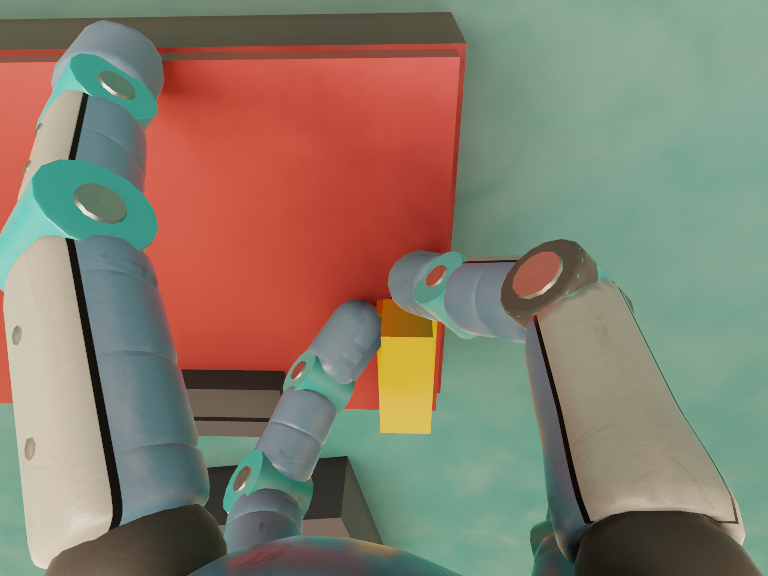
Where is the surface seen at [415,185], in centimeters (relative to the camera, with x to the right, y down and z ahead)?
(0.7, -2.4, 11.2)

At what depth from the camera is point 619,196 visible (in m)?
0.169

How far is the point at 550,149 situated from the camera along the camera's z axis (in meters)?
0.160

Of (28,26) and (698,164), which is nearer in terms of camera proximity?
(28,26)

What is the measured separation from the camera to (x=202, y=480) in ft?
0.164

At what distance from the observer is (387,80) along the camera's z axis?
0.324 feet

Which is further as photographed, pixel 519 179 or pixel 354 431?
pixel 354 431

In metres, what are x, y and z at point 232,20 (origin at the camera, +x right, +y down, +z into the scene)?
(-0.042, -0.073, 0.132)

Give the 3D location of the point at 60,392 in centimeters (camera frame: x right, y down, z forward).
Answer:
(-3.1, 1.0, 4.6)

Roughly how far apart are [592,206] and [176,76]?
13.8cm

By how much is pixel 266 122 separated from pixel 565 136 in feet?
0.329

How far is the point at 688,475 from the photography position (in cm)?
4.5

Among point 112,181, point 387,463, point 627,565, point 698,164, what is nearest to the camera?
point 627,565

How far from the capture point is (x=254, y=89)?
10.1 cm

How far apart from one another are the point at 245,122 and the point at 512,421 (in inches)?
7.83

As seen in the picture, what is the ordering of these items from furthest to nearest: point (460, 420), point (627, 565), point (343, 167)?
point (460, 420)
point (343, 167)
point (627, 565)

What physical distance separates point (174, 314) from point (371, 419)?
0.136 metres

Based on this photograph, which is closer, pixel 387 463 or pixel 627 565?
pixel 627 565

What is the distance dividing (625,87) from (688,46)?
1.9 cm

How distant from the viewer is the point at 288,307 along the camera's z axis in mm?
136

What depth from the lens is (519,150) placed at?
0.527ft

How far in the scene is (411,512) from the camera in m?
0.303

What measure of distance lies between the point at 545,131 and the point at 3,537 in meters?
0.439
